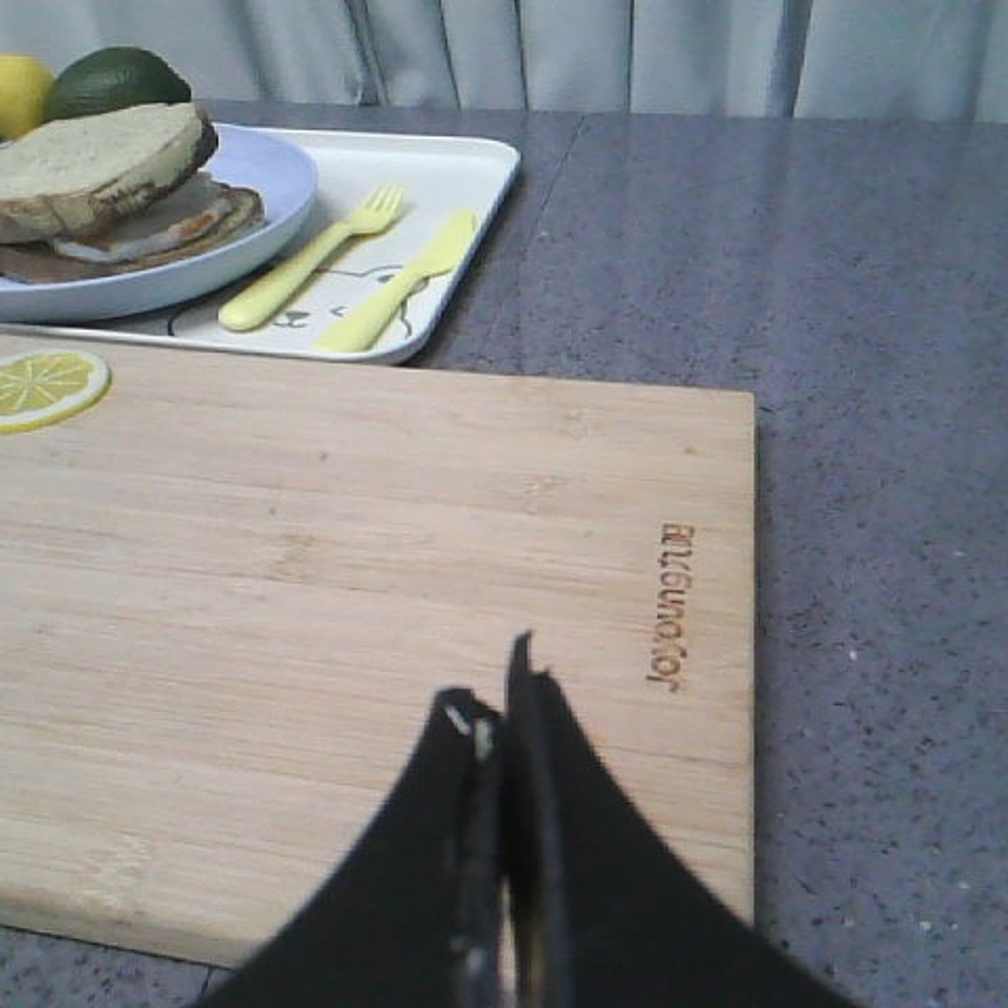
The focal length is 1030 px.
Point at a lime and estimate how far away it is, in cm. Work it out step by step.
Location: (116, 78)
Edges: (54, 87), (173, 71)
Size in the image = sqrt((173 - 54)**2 + (87 - 71)**2) = 120 px
Actual size ~ 7.0 cm
Depth = focal length * actual size / size in the image = 1030 * 7.0 / 120 = 60.1 cm
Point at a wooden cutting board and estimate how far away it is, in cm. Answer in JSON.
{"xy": [139, 645], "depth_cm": 30.1}
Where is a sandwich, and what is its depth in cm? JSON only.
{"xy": [89, 198], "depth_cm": 45.4}
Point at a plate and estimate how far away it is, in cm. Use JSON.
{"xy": [250, 158], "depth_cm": 61.2}
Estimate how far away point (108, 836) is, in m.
0.251
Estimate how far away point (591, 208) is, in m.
0.583
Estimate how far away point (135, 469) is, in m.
0.370
